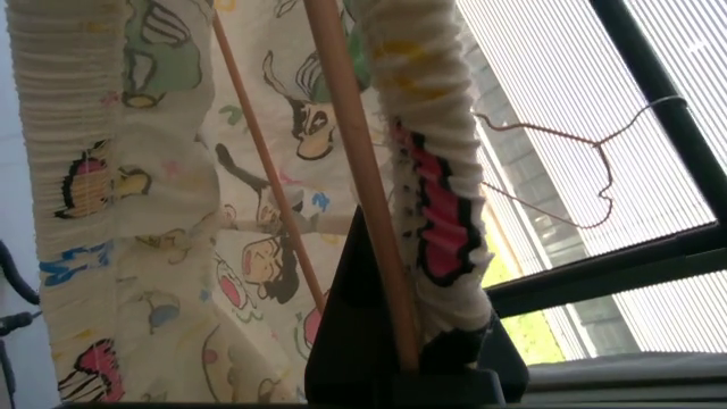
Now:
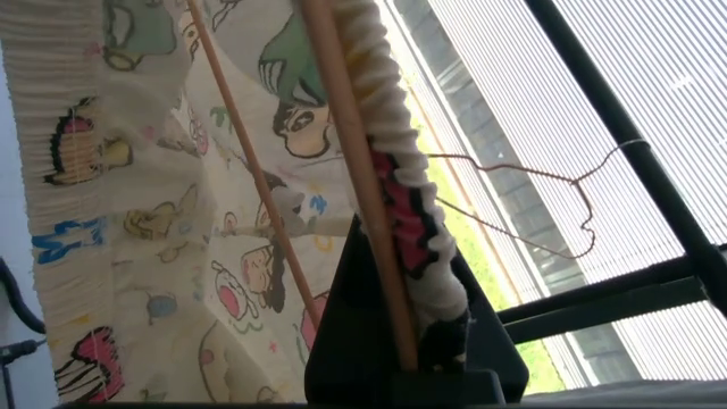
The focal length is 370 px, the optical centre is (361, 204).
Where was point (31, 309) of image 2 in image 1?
[26, 280]
